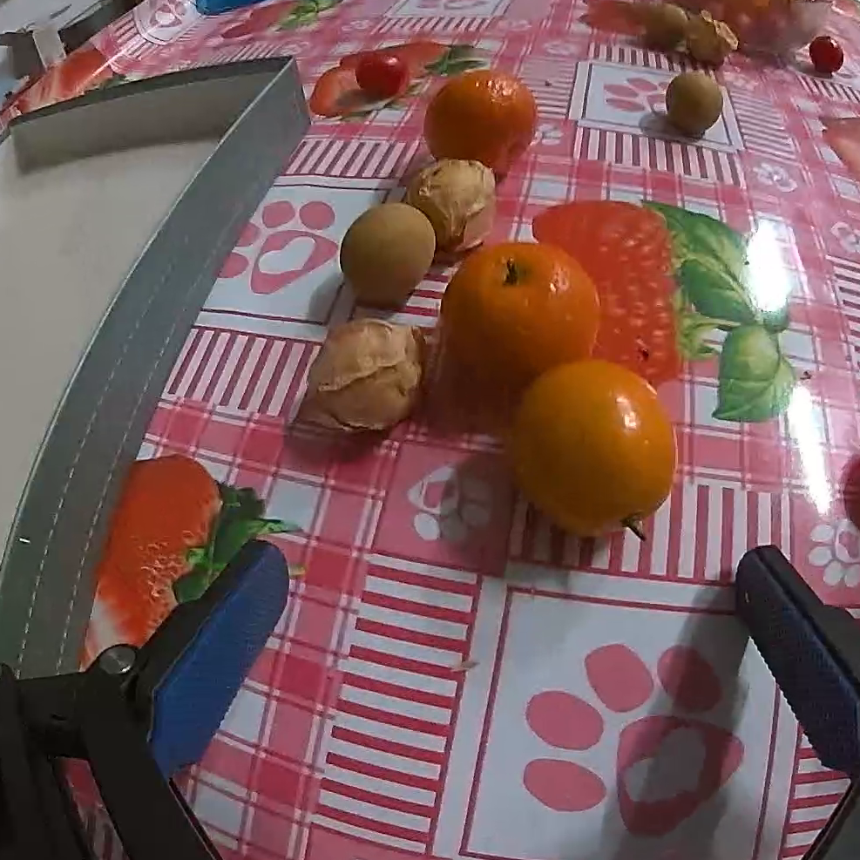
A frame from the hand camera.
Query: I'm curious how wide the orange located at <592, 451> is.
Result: 32 mm
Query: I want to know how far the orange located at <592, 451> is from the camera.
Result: 94 mm
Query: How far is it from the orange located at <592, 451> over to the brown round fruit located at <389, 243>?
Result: 79 mm
